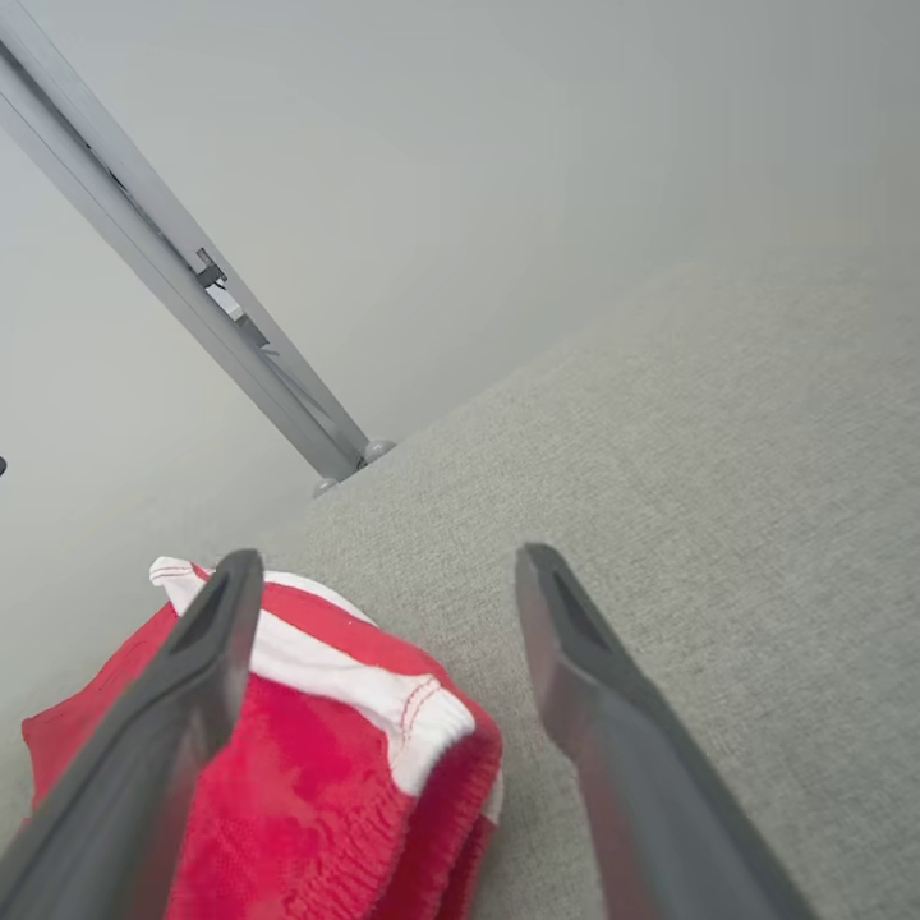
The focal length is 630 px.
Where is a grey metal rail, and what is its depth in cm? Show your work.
Position in the image: (161, 243)
Endpoints: (115, 251), (175, 198)
Size in the image = √((175 − 115)² + (251 − 198)²) = 80 px
Physical size ≈ 7.3 cm
Depth = focal length × physical size / size in the image = 630 × 7.3 / 80 = 57.5 cm
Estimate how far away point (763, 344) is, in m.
0.250
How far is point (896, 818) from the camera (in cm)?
12.3
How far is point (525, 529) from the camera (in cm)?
24.9
